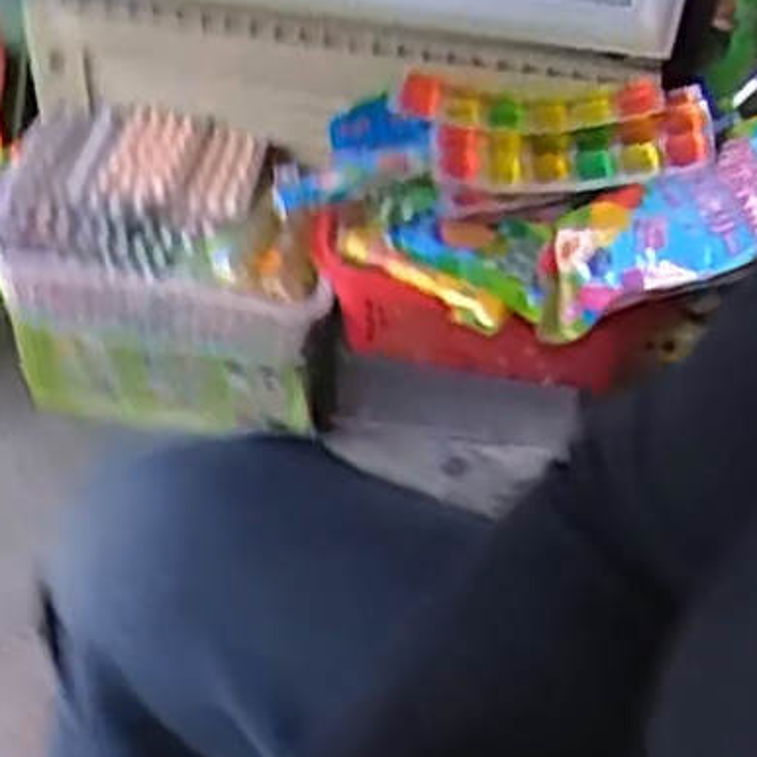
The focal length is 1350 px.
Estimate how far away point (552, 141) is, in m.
1.016
